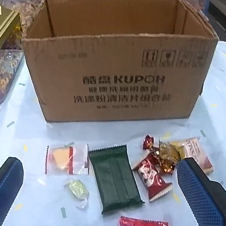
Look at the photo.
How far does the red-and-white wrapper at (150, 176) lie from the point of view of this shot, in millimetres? 243 millimetres
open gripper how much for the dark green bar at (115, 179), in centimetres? 4.7 centimetres
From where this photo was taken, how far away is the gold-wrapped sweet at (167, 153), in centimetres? 25.3 centimetres
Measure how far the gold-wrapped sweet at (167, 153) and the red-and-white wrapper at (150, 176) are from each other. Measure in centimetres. 3.6 centimetres
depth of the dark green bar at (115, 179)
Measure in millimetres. 252 millimetres
